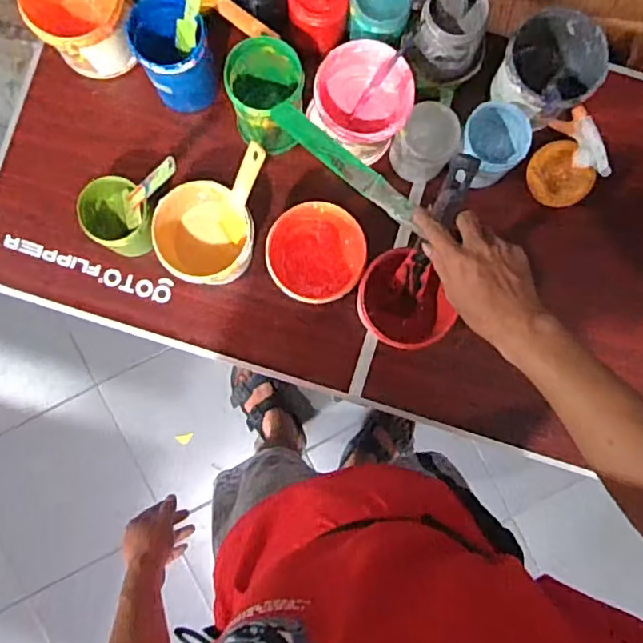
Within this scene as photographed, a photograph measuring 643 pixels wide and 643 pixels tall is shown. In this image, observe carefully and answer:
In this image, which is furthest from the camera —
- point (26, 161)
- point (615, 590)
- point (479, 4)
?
point (615, 590)

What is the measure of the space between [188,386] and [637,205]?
3.526 ft

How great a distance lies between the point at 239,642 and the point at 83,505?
52.88 inches

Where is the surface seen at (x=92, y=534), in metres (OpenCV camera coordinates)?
(-0.580, 0.539, 1.484)

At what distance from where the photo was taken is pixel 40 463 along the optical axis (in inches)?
60.04

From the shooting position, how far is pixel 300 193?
0.884m

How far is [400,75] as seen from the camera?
0.767 m

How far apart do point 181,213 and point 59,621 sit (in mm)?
1185

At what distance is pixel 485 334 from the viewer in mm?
566

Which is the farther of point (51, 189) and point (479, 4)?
point (51, 189)

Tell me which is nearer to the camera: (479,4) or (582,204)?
(479,4)

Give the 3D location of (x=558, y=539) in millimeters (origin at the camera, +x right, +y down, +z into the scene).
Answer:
(598, 550, 1480)

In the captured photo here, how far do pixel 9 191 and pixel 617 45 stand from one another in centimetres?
143.2

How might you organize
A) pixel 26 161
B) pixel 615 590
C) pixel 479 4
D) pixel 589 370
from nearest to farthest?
pixel 589 370
pixel 479 4
pixel 26 161
pixel 615 590

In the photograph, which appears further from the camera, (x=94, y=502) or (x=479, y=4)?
(x=94, y=502)

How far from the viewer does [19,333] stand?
1.526 metres

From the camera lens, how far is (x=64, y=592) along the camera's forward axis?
4.816 feet

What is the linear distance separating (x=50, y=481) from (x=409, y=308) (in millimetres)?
1171

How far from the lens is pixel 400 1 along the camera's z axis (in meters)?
0.800

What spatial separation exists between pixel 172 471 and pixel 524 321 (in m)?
1.146

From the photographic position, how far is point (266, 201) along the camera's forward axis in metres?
0.863

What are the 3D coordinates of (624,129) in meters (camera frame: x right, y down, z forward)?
(0.438, -0.277, 0.849)

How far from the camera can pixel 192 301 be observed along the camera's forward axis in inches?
33.74
